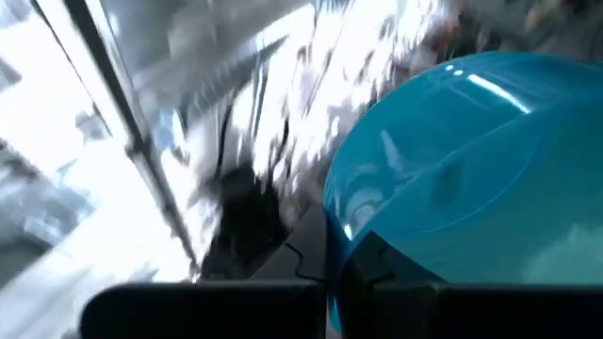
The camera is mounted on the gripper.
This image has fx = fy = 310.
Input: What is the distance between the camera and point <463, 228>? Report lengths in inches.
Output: Around 5.4 inches.
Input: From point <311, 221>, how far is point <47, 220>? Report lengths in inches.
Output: I get 105.3 inches.
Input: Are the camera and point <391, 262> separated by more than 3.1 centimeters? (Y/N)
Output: Y
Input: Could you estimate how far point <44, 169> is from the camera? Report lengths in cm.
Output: The depth is 190.0 centimeters.
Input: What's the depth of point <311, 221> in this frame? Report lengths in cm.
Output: 9.1 centimeters or so.
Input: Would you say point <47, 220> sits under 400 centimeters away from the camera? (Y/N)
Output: Y
